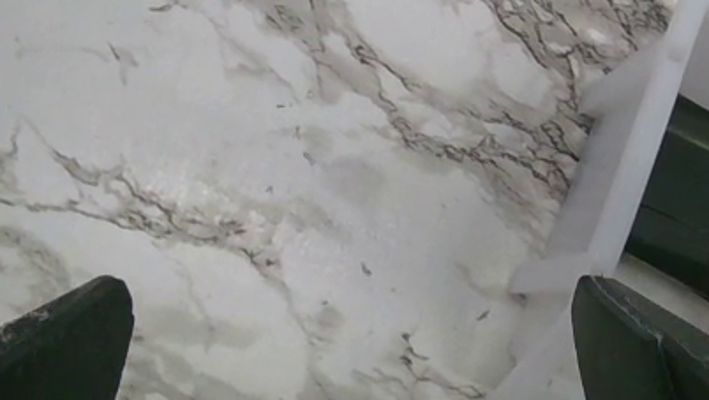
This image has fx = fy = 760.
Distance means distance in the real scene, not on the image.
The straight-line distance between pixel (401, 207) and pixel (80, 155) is 5 inches.
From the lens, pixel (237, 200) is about 13 inches away.
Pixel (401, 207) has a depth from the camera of 13 inches.
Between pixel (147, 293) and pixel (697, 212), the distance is 10 inches.
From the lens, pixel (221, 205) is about 13 inches away.
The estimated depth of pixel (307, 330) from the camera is 13 inches.
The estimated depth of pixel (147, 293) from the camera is 12 inches.
